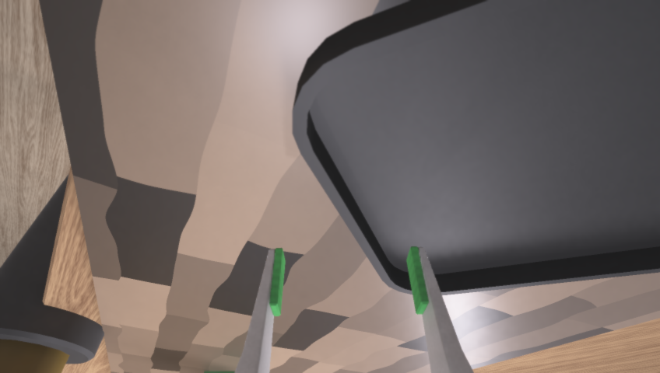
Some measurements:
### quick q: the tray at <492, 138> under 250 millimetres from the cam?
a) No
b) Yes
b) Yes

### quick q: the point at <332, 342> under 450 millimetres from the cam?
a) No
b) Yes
b) Yes

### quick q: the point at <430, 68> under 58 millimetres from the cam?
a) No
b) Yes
a) No

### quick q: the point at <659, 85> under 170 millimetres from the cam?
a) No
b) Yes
b) Yes

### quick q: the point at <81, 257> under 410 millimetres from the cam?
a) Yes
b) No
a) Yes

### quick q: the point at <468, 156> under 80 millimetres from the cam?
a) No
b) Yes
a) No

